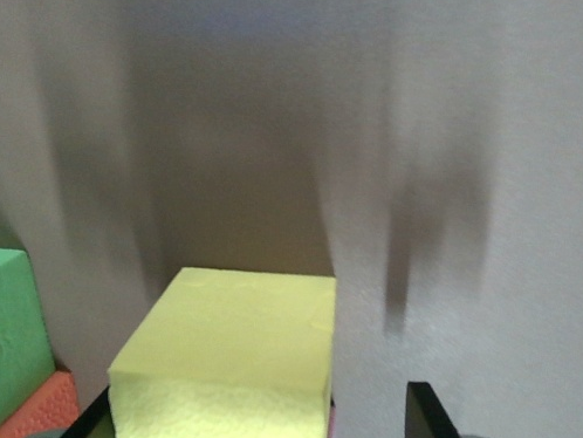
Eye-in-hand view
### In this picture, how far from the camera is pixel column 35, row 111? Roughly is fine.
17 cm.

### Now determine: pixel column 246, row 131 or pixel column 36, row 288, which is farther from the camera?
Pixel column 36, row 288.

### From where this photo was taken, how far away is pixel column 397, row 348? Roughly is fine.
17 cm.

### Range to pixel column 183, row 93? Roughly is fine.
16 cm.

### what depth is pixel column 480, row 292 at
Roughly is fine.
16 cm.

### Estimate depth: pixel column 290, row 150. Roughly is fine.
16 cm.

